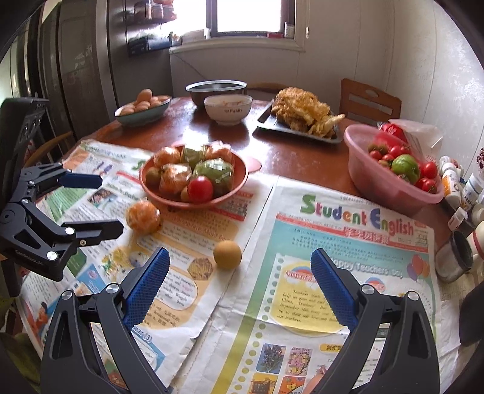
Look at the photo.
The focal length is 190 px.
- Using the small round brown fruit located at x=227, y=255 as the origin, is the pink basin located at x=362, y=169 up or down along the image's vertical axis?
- Up
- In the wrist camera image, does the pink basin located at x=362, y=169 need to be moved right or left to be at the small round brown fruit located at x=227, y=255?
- Left
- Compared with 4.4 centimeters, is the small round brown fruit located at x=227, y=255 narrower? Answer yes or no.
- Yes
